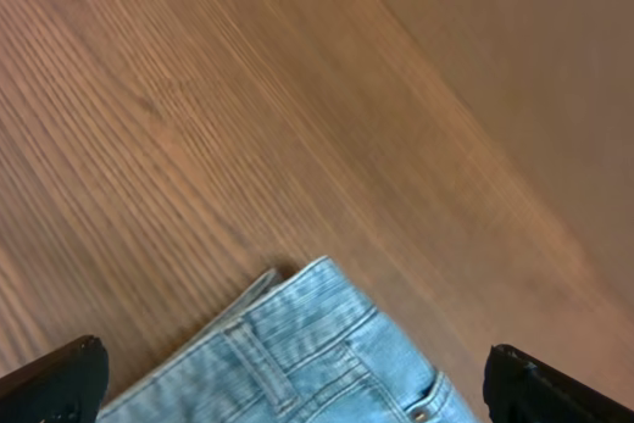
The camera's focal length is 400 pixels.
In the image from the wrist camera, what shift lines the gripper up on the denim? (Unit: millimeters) 2 right / 84 down
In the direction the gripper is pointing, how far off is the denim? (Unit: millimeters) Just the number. 78
